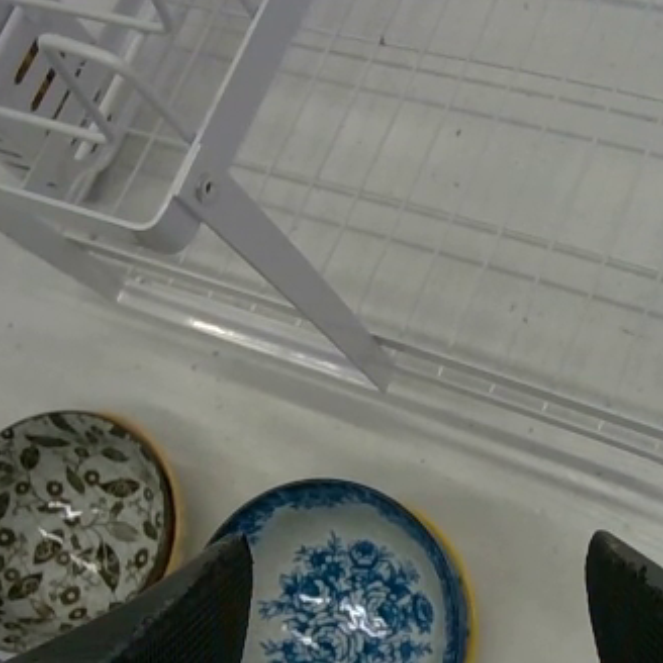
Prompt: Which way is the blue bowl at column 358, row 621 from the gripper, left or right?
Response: Left.

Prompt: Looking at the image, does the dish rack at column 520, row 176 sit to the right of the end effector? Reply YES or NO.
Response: YES.

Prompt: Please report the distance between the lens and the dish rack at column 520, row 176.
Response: 0.438 m.

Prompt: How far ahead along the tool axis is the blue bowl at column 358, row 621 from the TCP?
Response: 0.087 m.

